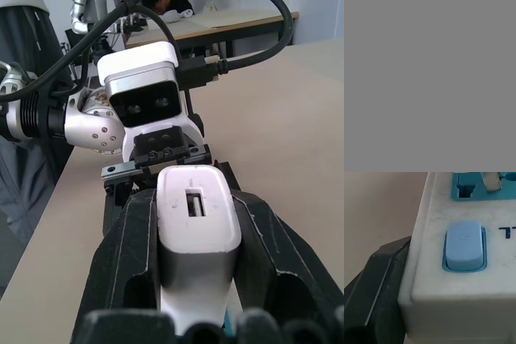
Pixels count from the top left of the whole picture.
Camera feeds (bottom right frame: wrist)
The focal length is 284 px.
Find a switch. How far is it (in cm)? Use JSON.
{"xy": [464, 246], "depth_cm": 8.4}
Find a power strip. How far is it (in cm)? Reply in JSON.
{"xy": [501, 259], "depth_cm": 8.3}
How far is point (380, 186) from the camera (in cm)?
17.9
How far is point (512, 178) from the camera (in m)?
0.121
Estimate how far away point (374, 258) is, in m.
0.081
